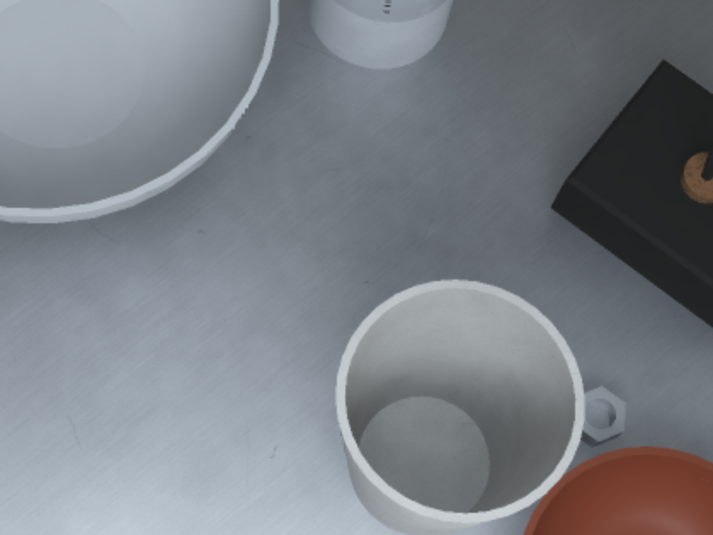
Question: Distance, the spot at pixel (421, 423) to the cup located at (456, 408)? I need it in meters.
Answer: 0.015 m.

Question: The spot at pixel (222, 205) to the spot at pixel (674, 396), how far? I need it in meters.
Answer: 0.194 m.

Question: Tell me the distance from the viewpoint to the cup located at (456, 408). I need it in meters.
Answer: 0.595 m.

Question: Please report the distance between the lens and the spot at pixel (354, 505). I need it in meters.
Answer: 0.583 m.

Question: How far away from the viewer does the spot at pixel (421, 423) sit? I need it in meters.
Answer: 0.592 m.

